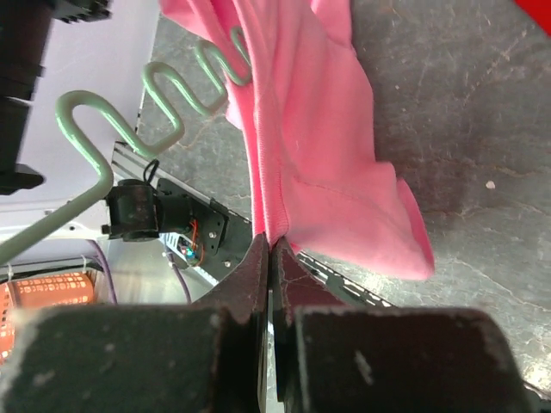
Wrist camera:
Comparing how far point <407, 62> and point <188, 352> are from the camera, the farther is point <407, 62>.
The direct distance between point <424, 281> and point <50, 96> works out to 28.2in.
Measured from the camera, the closer of point <524, 230> and point <50, 96> is point <524, 230>.
The depth of point <424, 281> is 13.3in.
Seen from the camera, point <137, 197> lies at a depth of 18.6in.
